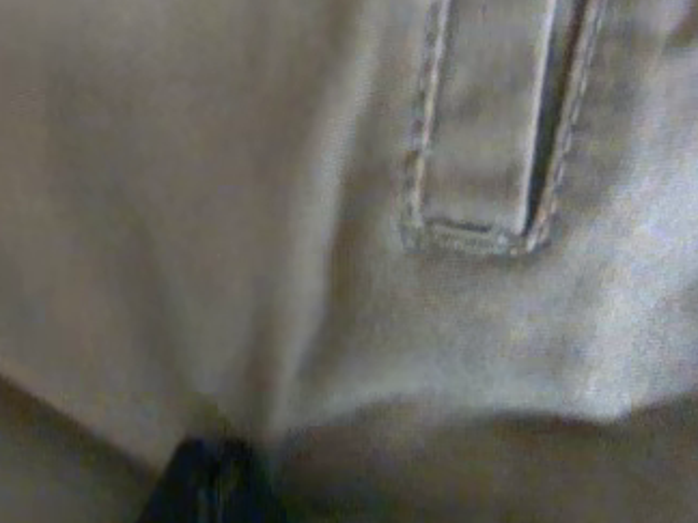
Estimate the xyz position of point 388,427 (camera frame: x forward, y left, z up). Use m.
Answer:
(0.108, -0.005, -0.025)

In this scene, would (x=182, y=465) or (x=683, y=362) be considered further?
(x=683, y=362)

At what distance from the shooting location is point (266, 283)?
0.336 feet

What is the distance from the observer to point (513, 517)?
0.114 metres

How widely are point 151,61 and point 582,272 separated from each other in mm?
69

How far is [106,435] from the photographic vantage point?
0.102 m

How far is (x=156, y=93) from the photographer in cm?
10.0

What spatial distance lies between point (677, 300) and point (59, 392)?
9.1 cm

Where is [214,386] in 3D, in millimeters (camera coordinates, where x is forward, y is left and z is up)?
(103, 20, -19)

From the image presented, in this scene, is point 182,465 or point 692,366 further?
point 692,366

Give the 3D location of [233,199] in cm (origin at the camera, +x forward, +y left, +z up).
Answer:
(10.1, 1.7, 0.9)

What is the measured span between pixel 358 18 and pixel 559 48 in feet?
0.090

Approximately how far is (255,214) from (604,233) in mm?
49

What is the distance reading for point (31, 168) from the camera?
100mm

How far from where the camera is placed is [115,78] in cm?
10.0

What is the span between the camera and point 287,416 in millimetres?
105

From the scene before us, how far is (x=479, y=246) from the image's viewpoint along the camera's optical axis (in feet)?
0.339

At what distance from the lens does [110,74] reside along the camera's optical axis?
10.0 centimetres

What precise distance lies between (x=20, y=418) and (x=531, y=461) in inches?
3.06
